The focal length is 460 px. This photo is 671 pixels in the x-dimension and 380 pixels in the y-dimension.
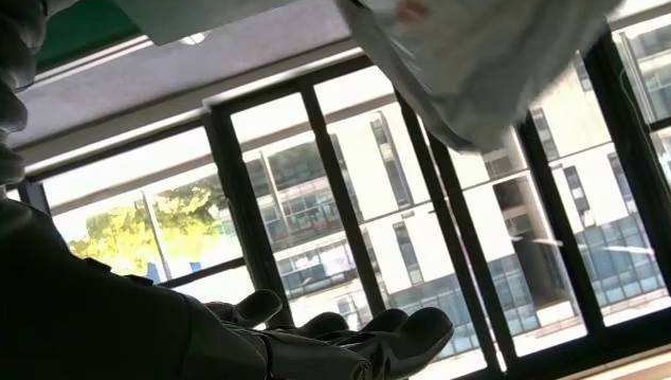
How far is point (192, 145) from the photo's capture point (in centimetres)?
257.6

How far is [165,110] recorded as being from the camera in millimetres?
2473

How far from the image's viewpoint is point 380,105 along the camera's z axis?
100.26 inches

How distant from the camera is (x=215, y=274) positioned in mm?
2513

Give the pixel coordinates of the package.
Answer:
(475, 35)

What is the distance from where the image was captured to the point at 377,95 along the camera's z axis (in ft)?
8.373
